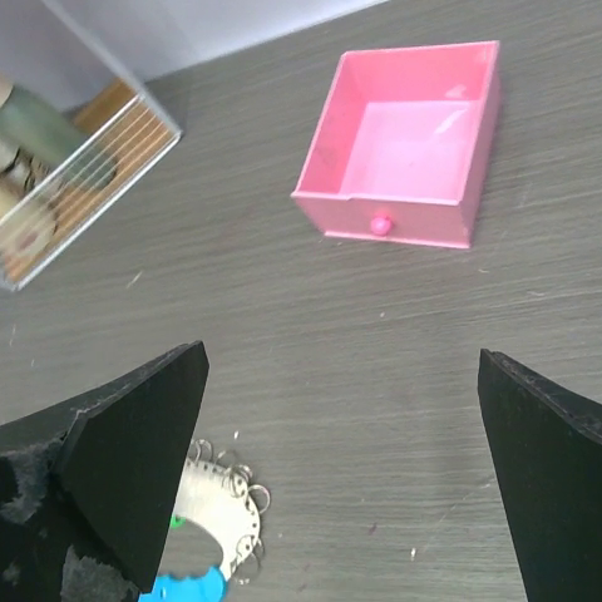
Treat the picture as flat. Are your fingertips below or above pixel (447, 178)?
Below
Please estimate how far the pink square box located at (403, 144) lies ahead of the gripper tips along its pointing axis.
14.2 inches
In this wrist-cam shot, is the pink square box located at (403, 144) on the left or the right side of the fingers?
Right
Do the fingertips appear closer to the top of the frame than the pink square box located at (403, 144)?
No
